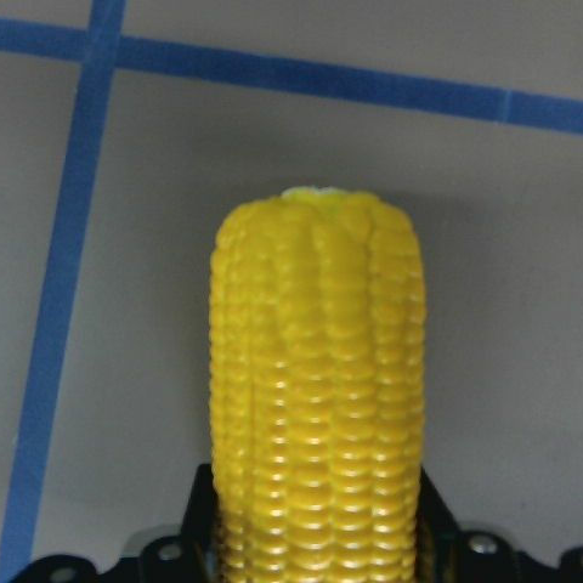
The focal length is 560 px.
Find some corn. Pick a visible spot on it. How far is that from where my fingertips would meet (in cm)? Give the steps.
Where the fingertips would meet: pixel (306, 495), depth ≈ 16.0 cm
Corn: pixel (317, 318), depth ≈ 11.8 cm
Forward = object depth - fingertip depth = 11.8 - 16.0 = -4.2 cm
Right of the fingertips ≈ -0.1 cm
Down from the fingertips ≈ -5.3 cm
Straight-line distance = sqrt(forward^2 + right^2 + down^2) = sqrt((-4.2)^2 + (-0.1)^2 + (-5.3)^2) = 6.8 cm
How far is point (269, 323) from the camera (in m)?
0.121
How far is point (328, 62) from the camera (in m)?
0.163
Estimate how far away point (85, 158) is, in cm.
16.6
